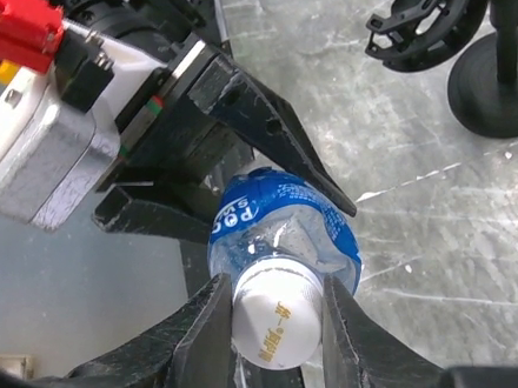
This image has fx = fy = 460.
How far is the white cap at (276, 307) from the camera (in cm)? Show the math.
Real span ≈ 3.4 cm
Edges: (275, 369), (278, 258)
Span in pixels = √((278 - 275)² + (369 - 258)²) = 111 px
Depth = focal length · real span / span in pixels = 460 · 3.4 / 111 = 14.1 cm
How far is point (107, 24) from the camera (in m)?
0.21
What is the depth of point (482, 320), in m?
0.42
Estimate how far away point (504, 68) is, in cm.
41.1
